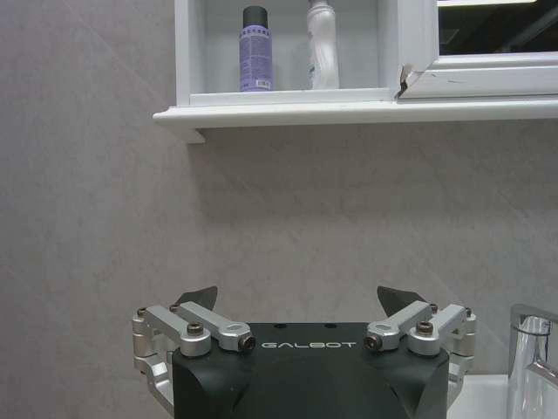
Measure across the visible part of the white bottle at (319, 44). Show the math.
Actual size: about 3.6 cm
Endpoints: (309, 45), (336, 43)
Size in the image = sqrt((336 - 309)^2 + (45 - 43)^2) = 27 px
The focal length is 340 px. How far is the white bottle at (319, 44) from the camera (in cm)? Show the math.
Distance = focal length * actual size / size in the image = 340 * 3.6 / 27 = 45.3 cm
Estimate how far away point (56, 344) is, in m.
0.546
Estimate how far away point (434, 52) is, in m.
0.406
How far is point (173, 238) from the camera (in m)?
0.537
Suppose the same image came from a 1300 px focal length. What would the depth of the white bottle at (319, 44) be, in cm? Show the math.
Distance = focal length * actual size / size in the image = 1300 * 3.6 / 27 = 173.3 cm
